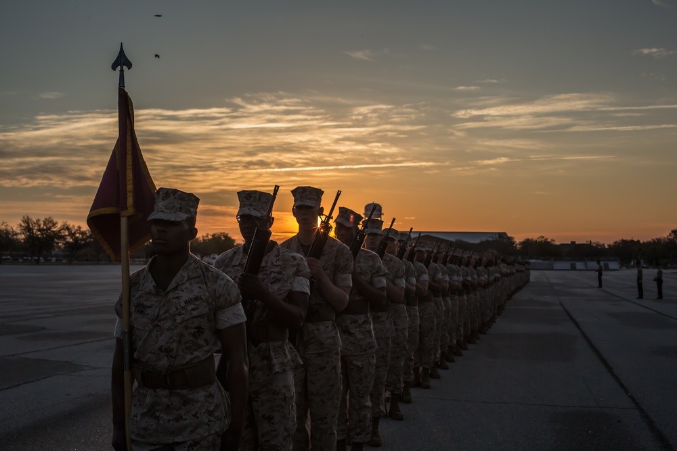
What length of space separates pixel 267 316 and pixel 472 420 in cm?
380

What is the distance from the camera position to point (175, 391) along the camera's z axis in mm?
3141

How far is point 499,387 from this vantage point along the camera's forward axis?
8938 mm

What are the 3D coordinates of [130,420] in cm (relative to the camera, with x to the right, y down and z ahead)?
(-99, 93, 322)

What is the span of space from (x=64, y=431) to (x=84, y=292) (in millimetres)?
21583

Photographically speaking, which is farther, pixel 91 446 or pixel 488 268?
pixel 488 268

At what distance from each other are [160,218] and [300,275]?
4.10 feet

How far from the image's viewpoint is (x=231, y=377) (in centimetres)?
323

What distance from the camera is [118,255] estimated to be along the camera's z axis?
13.3ft

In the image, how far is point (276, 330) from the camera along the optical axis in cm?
411

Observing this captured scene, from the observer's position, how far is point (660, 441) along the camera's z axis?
6.28 metres

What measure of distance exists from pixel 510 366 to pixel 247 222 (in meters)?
7.79

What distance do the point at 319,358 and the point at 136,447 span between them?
5.98 feet

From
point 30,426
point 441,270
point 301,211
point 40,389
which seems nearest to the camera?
point 301,211

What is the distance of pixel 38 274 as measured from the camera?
149ft

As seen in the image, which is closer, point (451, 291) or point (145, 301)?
point (145, 301)

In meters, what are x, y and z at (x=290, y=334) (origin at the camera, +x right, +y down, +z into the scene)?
(-0.33, 0.75, 4.70)

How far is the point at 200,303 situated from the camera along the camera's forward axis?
3184 millimetres

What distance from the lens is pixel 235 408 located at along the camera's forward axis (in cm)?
327

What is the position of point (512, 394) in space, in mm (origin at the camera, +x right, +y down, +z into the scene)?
(2176, 2112, 8484)

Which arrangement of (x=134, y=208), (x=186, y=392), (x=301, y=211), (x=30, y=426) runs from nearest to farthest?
(x=186, y=392)
(x=134, y=208)
(x=301, y=211)
(x=30, y=426)

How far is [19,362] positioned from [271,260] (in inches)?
294

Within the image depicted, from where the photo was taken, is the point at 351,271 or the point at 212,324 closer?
the point at 212,324
